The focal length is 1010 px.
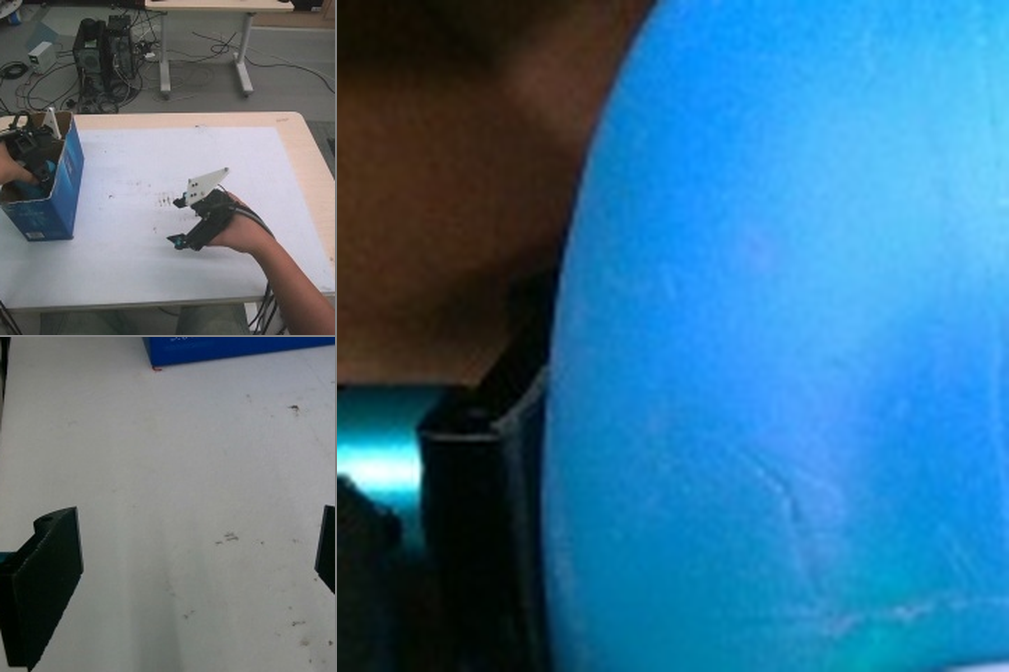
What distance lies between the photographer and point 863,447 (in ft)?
0.22

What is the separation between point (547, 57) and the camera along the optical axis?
20.6 centimetres

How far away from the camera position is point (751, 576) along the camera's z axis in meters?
0.07

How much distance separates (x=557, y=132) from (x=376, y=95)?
5.4cm

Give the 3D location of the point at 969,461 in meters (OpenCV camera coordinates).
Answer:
(0.019, 0.008, 0.064)

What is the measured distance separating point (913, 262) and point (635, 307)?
2.1 centimetres

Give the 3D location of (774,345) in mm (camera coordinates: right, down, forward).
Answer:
(7, 1, 69)

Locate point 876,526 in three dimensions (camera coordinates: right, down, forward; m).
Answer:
(0.013, 0.012, 0.065)

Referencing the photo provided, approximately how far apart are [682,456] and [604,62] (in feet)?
0.49

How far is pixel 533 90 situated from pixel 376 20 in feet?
0.12

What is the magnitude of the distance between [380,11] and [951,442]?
152 millimetres

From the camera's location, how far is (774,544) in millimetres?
67

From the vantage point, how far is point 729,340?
0.07 m

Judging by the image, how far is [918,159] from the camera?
68mm

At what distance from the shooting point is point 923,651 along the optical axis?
6.3 cm

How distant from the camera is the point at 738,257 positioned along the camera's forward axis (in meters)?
0.07

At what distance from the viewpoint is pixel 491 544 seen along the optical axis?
8.4cm
